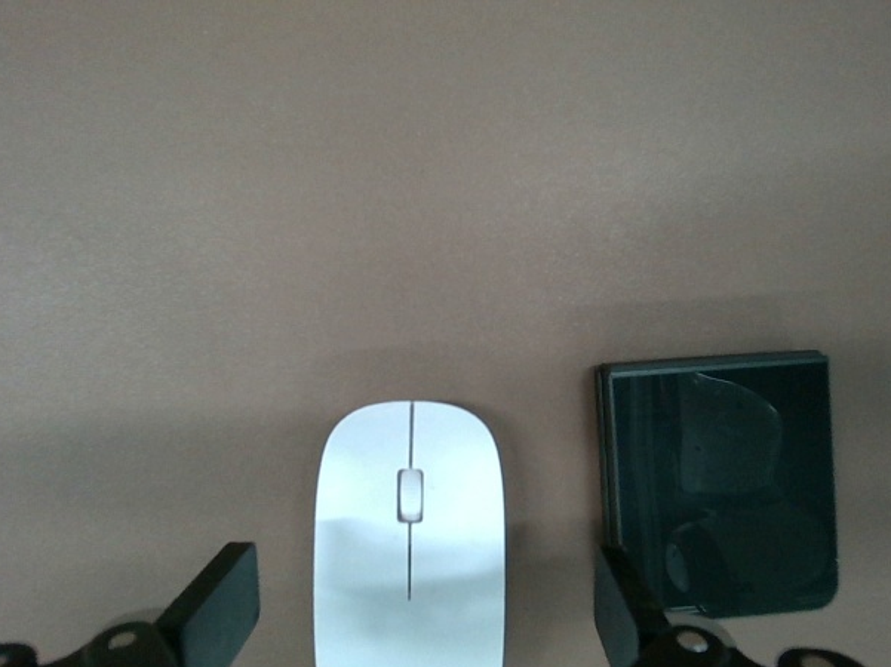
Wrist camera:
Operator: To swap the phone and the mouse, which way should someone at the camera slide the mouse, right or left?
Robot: right
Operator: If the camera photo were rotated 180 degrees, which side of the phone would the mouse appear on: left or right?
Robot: right
